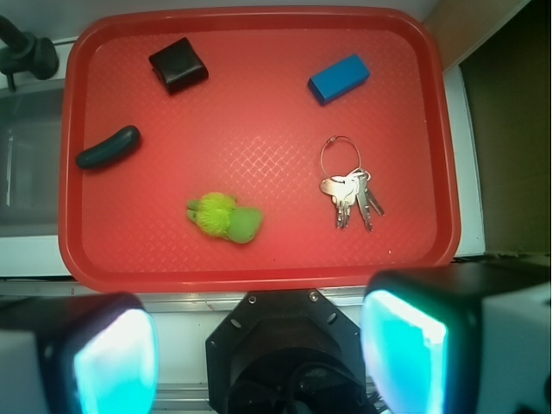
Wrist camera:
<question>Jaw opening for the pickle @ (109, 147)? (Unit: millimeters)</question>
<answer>roughly 22 mm</answer>
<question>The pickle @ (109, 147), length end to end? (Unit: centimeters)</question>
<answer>roughly 7.3 cm</answer>
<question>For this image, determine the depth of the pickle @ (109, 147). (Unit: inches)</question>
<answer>roughly 10.9 in</answer>
